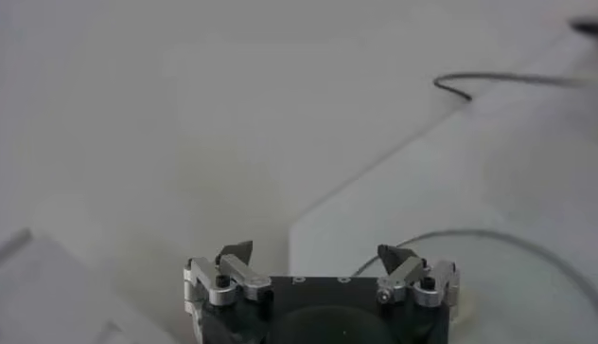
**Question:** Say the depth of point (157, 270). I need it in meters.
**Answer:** 0.651 m from the camera.

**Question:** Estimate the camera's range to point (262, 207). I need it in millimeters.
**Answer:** Maybe 635 mm.

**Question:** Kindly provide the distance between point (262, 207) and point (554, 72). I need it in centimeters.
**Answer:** About 56.8 cm.

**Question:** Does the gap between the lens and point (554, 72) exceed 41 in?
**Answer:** no

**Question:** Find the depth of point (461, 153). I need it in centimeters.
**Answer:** Somewhere near 47.9 cm.

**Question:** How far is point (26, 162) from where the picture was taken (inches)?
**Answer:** Roughly 22.2 in from the viewpoint.

